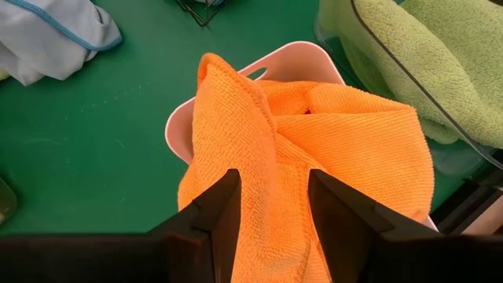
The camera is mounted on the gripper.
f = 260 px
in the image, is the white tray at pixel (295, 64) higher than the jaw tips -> yes
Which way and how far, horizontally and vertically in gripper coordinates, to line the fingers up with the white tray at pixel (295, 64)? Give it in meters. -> 0.03 right and 0.04 up
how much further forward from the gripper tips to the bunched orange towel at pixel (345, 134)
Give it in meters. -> 0.06
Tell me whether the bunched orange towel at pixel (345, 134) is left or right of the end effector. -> right
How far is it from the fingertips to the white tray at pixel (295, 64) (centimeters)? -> 13
